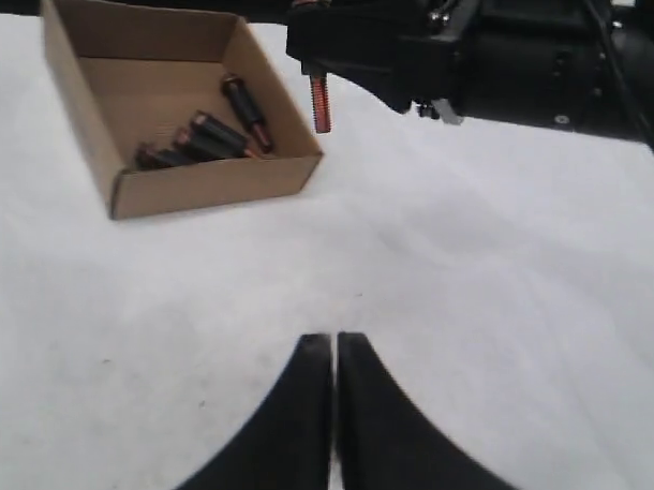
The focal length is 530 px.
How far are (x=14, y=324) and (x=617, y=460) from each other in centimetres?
42.4

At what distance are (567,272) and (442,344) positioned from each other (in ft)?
0.657

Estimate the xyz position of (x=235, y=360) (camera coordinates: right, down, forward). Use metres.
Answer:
(-0.056, 0.071, 0.329)

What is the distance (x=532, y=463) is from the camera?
0.378 m

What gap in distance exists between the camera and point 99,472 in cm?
26.4

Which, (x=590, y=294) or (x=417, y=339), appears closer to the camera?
(x=417, y=339)

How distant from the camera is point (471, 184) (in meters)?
0.551

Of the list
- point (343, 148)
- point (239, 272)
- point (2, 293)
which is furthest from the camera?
point (343, 148)

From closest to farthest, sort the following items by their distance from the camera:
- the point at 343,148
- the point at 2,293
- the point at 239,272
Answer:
the point at 2,293
the point at 239,272
the point at 343,148

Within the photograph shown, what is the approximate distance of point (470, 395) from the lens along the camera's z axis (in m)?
0.392

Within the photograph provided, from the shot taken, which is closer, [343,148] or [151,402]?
[151,402]

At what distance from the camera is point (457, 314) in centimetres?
43.4

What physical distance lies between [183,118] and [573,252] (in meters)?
0.408

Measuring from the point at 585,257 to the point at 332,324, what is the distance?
1.063 ft

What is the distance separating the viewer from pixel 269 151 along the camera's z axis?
0.439 meters

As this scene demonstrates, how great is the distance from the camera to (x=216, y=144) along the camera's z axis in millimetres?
393

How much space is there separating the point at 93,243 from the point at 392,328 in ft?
0.703

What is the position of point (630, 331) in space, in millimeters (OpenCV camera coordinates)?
(293, 83, 518)

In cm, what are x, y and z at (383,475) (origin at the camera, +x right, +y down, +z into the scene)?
(0.7, 2.9, 6.7)

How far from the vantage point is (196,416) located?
0.982ft

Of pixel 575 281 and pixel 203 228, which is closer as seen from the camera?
pixel 203 228

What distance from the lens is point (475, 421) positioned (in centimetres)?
37.9

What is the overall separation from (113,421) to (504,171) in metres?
0.473
